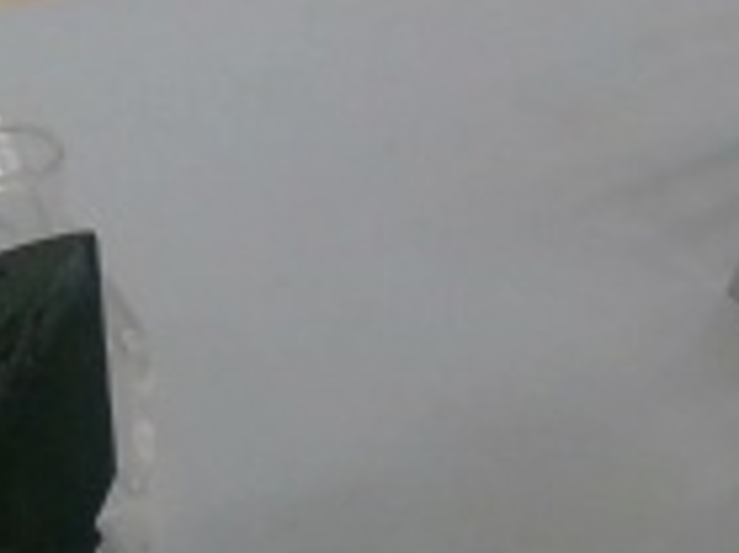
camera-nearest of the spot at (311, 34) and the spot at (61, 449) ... the spot at (61, 449)
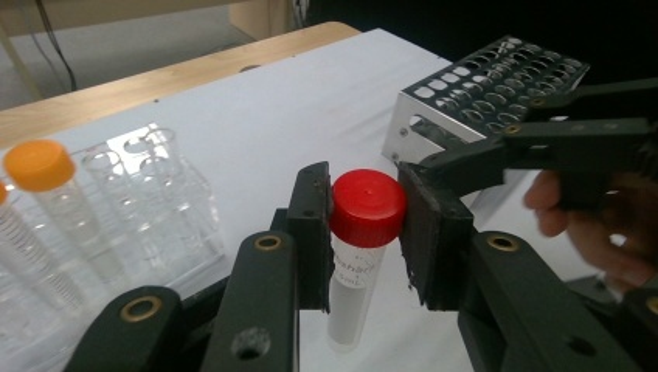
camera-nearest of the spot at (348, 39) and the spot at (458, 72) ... the spot at (458, 72)
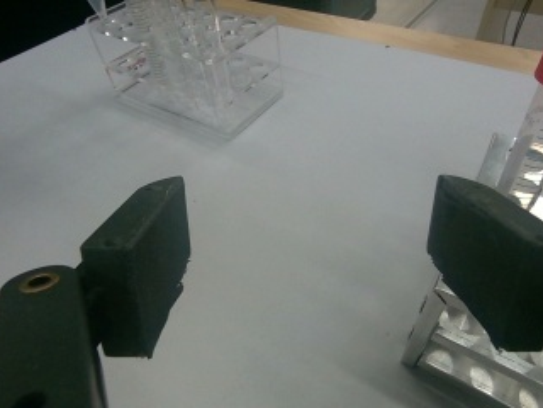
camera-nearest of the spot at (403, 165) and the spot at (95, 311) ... the spot at (95, 311)
